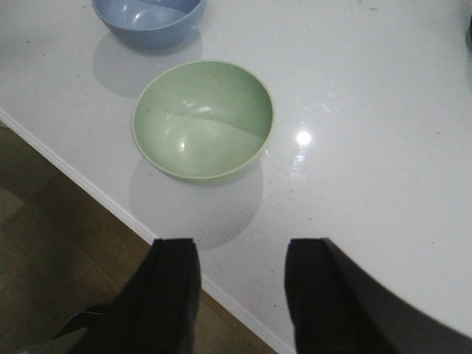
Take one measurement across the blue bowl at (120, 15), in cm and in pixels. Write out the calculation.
Actual size ≈ 10.2 cm
Edges: (105, 24), (198, 24)
Size in the image = 198 - 105 = 93 px
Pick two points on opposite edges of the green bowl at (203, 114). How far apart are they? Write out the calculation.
Actual size ≈ 13.0 cm
Edges: (133, 120), (272, 120)
Size in the image = 272 - 133 = 139 px
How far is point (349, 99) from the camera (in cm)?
41.2
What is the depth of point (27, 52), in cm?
46.5
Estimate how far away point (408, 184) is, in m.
0.361
